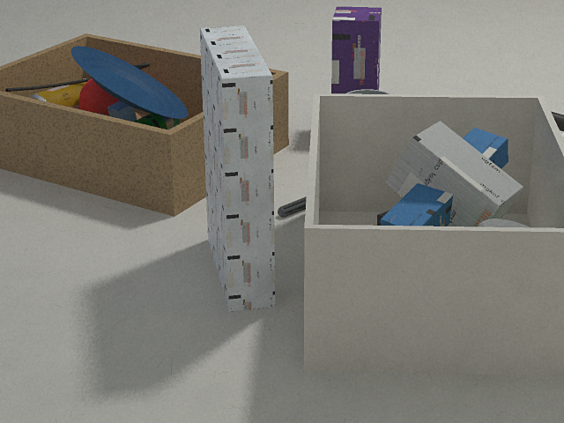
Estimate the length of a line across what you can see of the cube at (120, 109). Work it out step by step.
True size ~ 4.1 cm
Edges: (107, 107), (135, 113)
Size in the image = sqrt((135 - 107)**2 + (113 - 107)**2) = 29 px
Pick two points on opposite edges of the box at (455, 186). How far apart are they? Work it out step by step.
True size ~ 13.0 cm
Edges: (406, 147), (496, 218)
Size in the image = sqrt((496 - 406)**2 + (218 - 147)**2) = 115 px
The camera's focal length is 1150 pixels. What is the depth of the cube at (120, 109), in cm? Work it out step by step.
Distance = focal length * true size / size in the image = 1150 * 4.1 / 29 = 162.6 cm
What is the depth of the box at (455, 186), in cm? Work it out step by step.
Distance = focal length * true size / size in the image = 1150 * 13.0 / 115 = 130.0 cm
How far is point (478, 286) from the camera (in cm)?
117.8
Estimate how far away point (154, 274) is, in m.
1.43
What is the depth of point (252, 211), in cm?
129.5
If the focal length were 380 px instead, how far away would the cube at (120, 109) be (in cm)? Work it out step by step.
Distance = focal length * true size / size in the image = 380 * 4.1 / 29 = 53.7 cm
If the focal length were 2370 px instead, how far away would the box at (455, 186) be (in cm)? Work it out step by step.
Distance = focal length * true size / size in the image = 2370 * 13.0 / 115 = 267.9 cm
